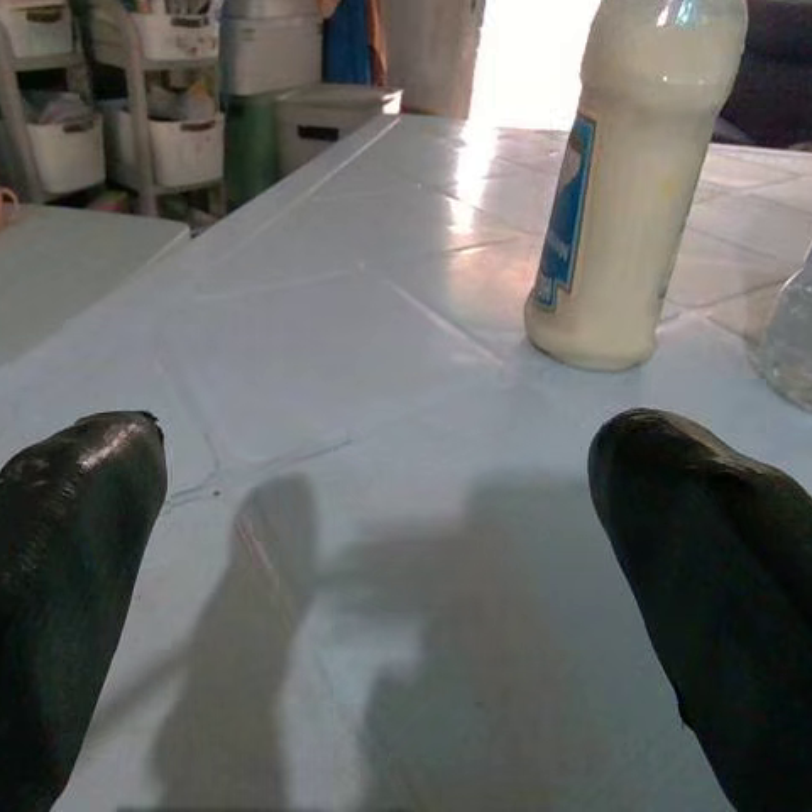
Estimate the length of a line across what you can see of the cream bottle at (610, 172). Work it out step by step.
Physical span ≈ 4.4 cm
Edges: (561, 161), (693, 191)
Span in pixels = √((693 − 561)² + (191 − 161)²) = 135 px
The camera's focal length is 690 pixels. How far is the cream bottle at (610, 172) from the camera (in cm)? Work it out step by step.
Distance = focal length × physical span ÷ span in pixels = 690 × 4.4 ÷ 135 = 22.5 cm
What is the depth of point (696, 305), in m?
0.333
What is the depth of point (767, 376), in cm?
25.8
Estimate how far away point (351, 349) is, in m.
0.273
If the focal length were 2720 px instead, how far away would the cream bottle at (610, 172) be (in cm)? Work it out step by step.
Distance = focal length × physical span ÷ span in pixels = 2720 × 4.4 ÷ 135 = 88.7 cm
